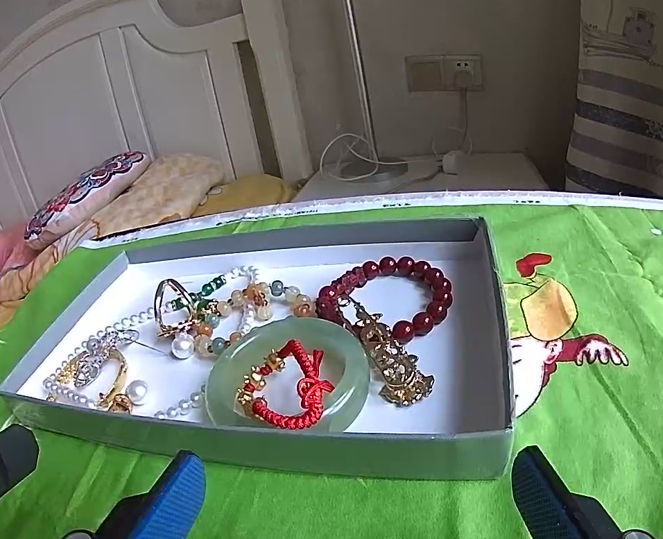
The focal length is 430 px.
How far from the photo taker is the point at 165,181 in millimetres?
956

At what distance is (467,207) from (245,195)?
2.254 feet

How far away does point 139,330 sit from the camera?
0.28 meters

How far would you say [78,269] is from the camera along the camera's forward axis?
0.42 meters

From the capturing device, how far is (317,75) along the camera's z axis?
96.6 cm

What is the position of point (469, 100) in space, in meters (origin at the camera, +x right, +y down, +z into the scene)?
(0.311, -0.407, 0.917)

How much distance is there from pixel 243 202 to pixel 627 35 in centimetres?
82.3

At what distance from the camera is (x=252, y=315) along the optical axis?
0.853 feet

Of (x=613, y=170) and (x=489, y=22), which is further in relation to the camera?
(x=489, y=22)

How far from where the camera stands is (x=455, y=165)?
2.777ft

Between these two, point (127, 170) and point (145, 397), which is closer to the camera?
point (145, 397)

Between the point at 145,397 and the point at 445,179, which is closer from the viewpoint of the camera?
the point at 145,397

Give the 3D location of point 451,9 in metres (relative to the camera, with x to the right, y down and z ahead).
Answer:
(0.251, -0.603, 0.816)

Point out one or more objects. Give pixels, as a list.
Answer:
- red cord bracelet (295, 390)

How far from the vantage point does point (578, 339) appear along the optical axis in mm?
197

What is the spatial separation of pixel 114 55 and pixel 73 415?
1.15 metres

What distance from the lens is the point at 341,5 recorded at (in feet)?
2.84

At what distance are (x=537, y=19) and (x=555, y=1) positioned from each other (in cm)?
6.9
